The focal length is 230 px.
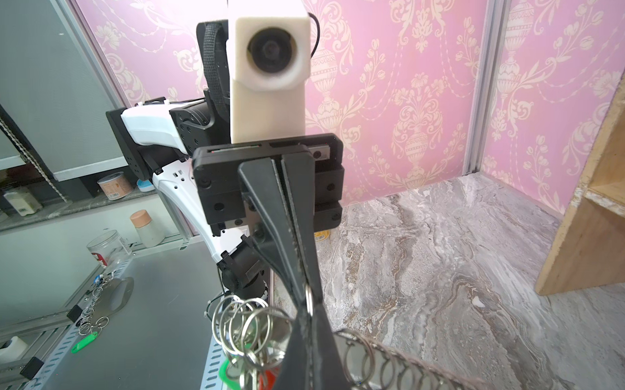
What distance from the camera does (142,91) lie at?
0.586 m

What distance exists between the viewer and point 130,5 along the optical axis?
0.505m

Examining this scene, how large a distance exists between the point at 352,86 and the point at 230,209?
1.994 feet

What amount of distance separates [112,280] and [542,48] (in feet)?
4.152

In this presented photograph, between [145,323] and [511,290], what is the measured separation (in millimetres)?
769

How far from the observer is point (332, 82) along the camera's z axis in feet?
2.096

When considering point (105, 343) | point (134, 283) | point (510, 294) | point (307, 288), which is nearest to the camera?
point (307, 288)

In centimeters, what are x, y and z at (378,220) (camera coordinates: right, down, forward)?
(19.3, 7.0, 66.4)

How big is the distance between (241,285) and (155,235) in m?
0.508

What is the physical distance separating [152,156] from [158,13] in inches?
14.29

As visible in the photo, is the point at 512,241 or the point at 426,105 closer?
the point at 512,241

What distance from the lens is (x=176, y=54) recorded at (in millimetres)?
558

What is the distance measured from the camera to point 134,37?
53.2 cm

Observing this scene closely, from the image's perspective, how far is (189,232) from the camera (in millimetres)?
762

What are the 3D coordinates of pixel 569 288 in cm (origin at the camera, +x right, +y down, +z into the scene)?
(45.8, 15.7, 41.2)

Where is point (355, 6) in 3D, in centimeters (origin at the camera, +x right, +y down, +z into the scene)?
(10.9, -44.8, 56.4)

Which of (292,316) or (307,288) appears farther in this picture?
(292,316)

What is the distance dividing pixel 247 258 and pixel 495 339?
0.443m

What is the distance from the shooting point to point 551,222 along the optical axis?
1.781ft

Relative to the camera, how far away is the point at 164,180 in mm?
409

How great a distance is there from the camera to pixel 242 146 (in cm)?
14.9

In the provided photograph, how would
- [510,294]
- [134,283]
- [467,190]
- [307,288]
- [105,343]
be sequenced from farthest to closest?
[467,190]
[134,283]
[105,343]
[510,294]
[307,288]

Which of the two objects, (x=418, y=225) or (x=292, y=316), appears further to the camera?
(x=418, y=225)
